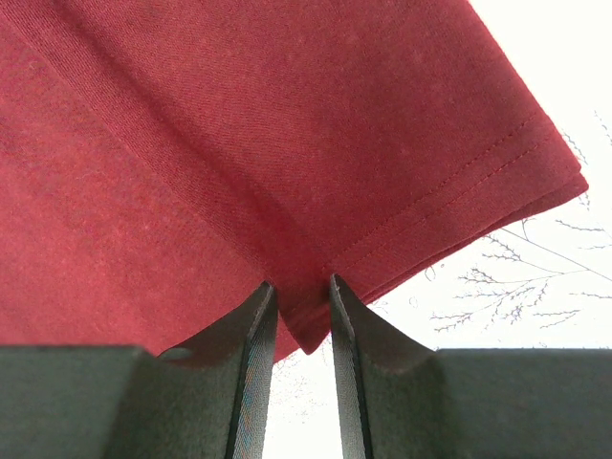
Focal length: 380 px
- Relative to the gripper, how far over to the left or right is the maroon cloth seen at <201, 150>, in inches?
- Probably 1.5 inches left.
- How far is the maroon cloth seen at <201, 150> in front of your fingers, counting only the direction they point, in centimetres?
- That'd be 3.6 centimetres.
